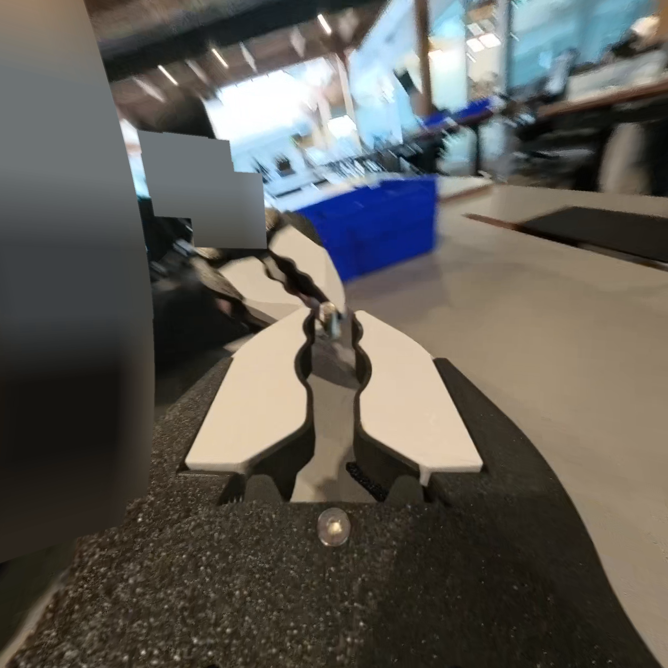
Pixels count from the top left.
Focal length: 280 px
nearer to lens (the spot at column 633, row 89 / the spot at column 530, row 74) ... the spot at column 633, row 89
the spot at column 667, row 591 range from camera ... 11 cm
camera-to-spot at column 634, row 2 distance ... 286 cm
